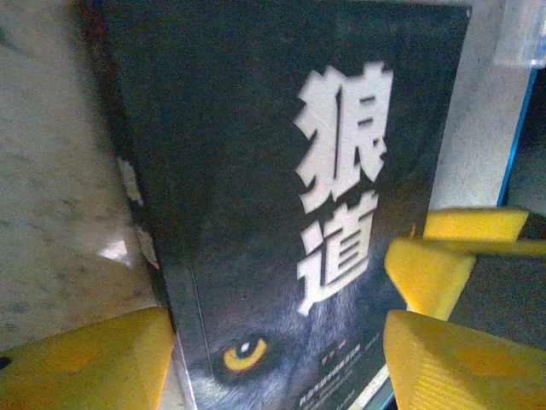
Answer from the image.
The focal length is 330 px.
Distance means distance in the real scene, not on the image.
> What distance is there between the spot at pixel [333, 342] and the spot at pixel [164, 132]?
125 mm
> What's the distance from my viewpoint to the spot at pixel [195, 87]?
71 mm
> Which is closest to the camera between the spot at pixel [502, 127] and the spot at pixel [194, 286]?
the spot at pixel [194, 286]
